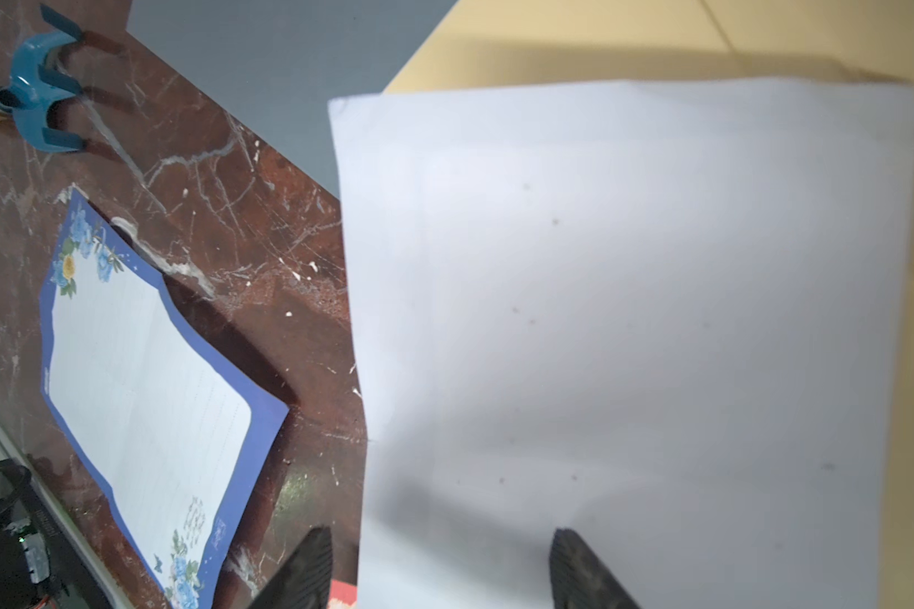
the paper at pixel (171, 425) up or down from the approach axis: down
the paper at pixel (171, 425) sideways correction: left 0.155 m
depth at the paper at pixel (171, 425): 0.214 m
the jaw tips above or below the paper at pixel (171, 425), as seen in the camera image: below
